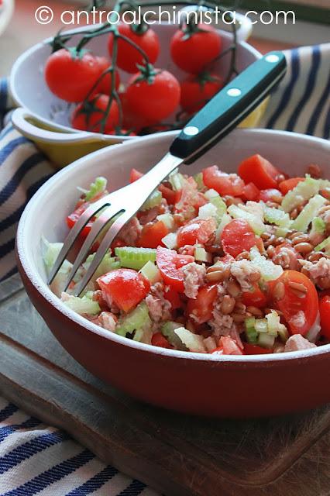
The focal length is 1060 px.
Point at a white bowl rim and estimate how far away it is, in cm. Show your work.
Pixel: (77, 32)
Edge pixels: (12, 92), (260, 53)
Span in the image = sqrt((260 - 12)^2 + (92 - 53)^2) = 251 px
Actual span: about 18.6 cm
Distance = focal length * actual span / span in the image = 1060 * 18.6 / 251 = 78.5 cm
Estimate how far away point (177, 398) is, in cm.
53.4
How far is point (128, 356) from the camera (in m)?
0.521
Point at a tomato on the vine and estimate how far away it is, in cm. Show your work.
Pixel: (72, 74)
Edge pixels: (46, 80), (101, 66)
Span in the image = sqrt((101 - 46)^2 + (80 - 66)^2) = 57 px
Actual span: about 4.0 cm
Distance = focal length * actual span / span in the image = 1060 * 4.0 / 57 = 74.4 cm
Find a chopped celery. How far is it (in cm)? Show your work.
Pixel: (135, 256)
Edge pixels: (117, 256), (155, 256)
Span in the image = 155 - 117 = 38 px
Actual span: about 2.1 cm
Distance = focal length * actual span / span in the image = 1060 * 2.1 / 38 = 58.6 cm
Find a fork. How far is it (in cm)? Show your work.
Pixel: (175, 156)
Edge pixels: (49, 280), (282, 54)
Span in the image = sqrt((282 - 49)^2 + (280 - 54)^2) = 325 px
Actual span: about 19.6 cm
Distance = focal length * actual span / span in the image = 1060 * 19.6 / 325 = 63.9 cm
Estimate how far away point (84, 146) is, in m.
0.692
